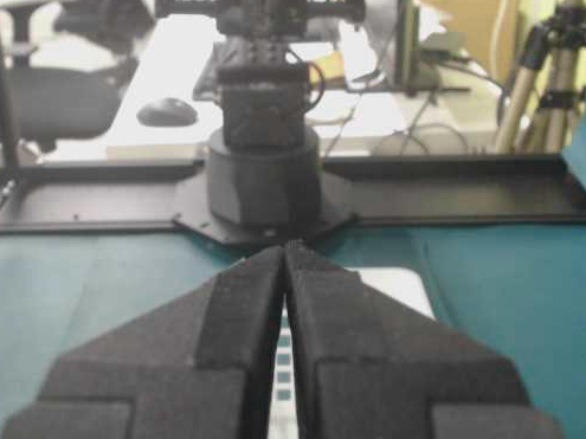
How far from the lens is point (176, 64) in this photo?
4.321 feet

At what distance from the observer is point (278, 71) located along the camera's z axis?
2.077ft

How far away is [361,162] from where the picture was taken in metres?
0.884

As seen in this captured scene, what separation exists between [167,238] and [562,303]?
0.363 m

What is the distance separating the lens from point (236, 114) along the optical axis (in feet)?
2.168

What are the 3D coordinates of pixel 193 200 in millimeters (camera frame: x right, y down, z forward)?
(-100, -19, 776)

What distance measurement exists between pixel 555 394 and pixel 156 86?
83.9cm

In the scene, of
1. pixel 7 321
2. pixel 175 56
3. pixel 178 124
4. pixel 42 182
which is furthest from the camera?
pixel 175 56

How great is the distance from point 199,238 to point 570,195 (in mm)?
412

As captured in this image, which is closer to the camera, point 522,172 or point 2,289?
point 2,289

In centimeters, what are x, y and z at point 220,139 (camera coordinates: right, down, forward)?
(-6.6, -7.4, 70.6)

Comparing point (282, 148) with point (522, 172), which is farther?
point (522, 172)

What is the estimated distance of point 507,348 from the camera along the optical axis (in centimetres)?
60.2

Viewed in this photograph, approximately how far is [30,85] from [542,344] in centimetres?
131.2

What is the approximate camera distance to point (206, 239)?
28.26 inches

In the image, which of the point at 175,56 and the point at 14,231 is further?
the point at 175,56

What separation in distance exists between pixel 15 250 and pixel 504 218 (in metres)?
0.486

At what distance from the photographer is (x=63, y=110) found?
4.912 ft

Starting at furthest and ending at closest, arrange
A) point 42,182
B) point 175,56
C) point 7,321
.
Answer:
point 175,56 > point 42,182 > point 7,321

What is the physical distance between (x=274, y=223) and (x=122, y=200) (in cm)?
20.2

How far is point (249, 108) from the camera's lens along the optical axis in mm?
653

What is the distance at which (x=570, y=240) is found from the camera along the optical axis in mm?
763

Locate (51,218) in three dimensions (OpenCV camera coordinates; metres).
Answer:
(-0.247, -0.001, 0.780)
